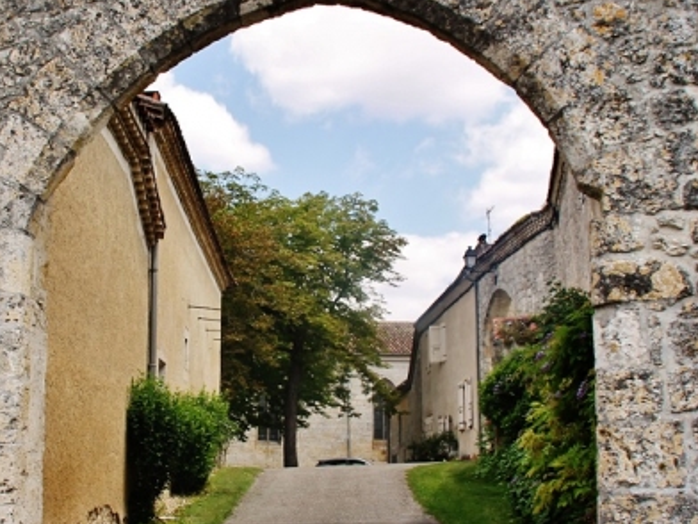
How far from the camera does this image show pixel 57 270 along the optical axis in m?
7.62

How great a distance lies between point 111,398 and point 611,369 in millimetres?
6431

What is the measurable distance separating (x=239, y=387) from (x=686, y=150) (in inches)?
839

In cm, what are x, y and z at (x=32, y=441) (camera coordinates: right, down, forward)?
(-171, 97, 517)

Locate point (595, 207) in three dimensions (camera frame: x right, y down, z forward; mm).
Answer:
(1209, -263, 4996)

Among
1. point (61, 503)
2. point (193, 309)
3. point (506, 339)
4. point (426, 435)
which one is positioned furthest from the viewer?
point (426, 435)

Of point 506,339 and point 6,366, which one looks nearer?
point 6,366

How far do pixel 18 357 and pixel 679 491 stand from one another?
10.8 ft

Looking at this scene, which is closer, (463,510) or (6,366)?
(6,366)

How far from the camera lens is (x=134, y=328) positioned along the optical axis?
11493 millimetres

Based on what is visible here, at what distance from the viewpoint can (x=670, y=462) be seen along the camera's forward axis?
4617 mm

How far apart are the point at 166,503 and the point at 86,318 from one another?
14.5 feet

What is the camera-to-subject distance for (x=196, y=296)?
17619mm

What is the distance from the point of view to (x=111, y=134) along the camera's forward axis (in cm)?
992

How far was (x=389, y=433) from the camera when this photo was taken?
40.5 metres

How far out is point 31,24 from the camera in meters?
5.25

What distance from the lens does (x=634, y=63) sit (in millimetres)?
4984

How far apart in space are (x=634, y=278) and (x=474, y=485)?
848cm

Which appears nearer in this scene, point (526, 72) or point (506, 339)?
point (526, 72)

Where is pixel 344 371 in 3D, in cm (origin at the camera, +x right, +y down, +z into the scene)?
(-14, 328, 2936)

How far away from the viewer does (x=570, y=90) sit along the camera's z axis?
4.97 meters

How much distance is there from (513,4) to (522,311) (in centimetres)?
1290

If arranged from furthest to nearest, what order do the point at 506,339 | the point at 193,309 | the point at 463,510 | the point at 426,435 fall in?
the point at 426,435, the point at 193,309, the point at 506,339, the point at 463,510
